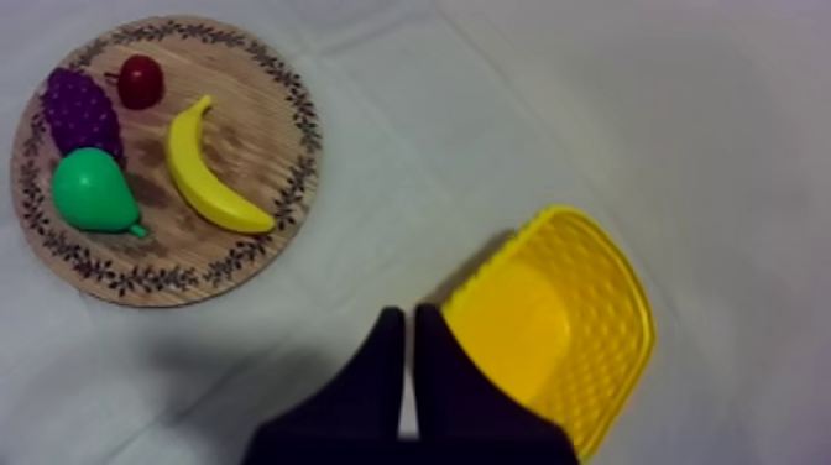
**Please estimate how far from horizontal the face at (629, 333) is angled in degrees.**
77

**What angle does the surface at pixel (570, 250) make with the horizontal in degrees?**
86

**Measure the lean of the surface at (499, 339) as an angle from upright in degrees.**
89

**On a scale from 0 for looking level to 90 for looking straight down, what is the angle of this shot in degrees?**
60

